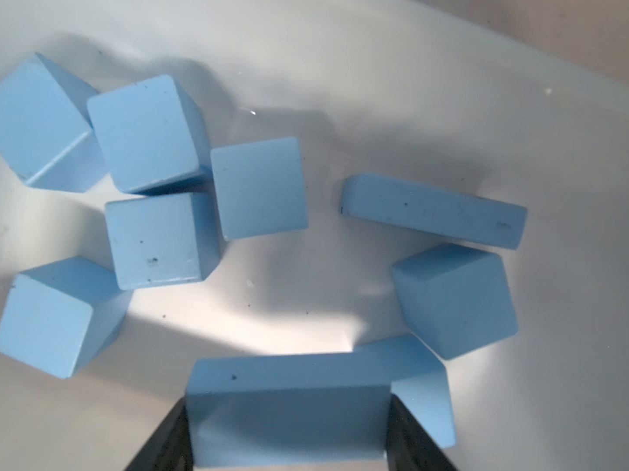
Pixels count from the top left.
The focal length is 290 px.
1. Where's the blue block located at (31,114) relative to the claw, left or right? Tell me briefly.
My answer: left.
2. How far is the blue cube located at (66,305) from where the fingertips are, in inches? No need to be exact. Tell me briefly.
3 in in a straight line.
3. What is the two-direction offset between the gripper axis and the blue brick located at (148,122), in inches? No need to be exact. Tell me briefly.
Move the gripper 2 in to the left and 3 in up.
4. In this picture, how far from the camera is the blue block located at (31,114), in inches? No need to be exact. Tell me briefly.
Somewhere near 4 in.
